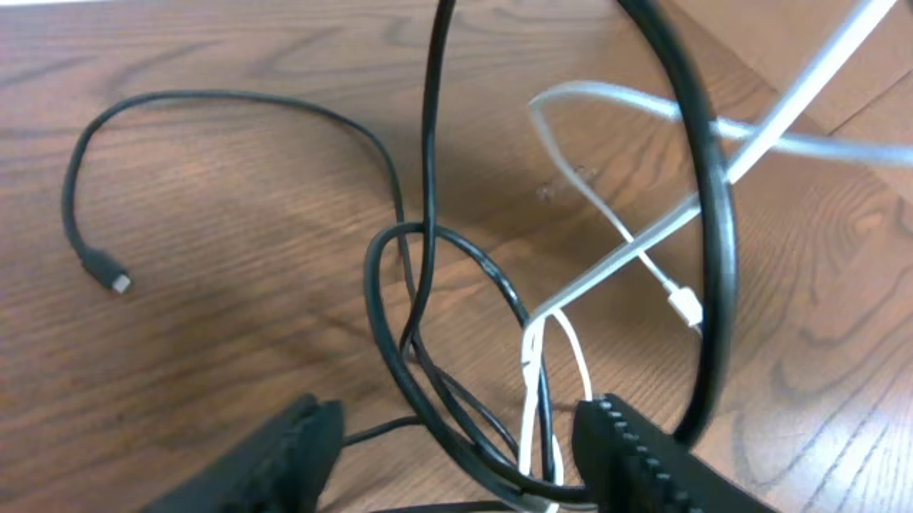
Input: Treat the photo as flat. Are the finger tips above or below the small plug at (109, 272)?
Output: below
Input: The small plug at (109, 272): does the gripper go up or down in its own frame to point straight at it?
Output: down
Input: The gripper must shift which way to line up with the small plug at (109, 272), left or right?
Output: left
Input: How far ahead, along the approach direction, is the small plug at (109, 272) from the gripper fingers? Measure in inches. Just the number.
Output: 5.9
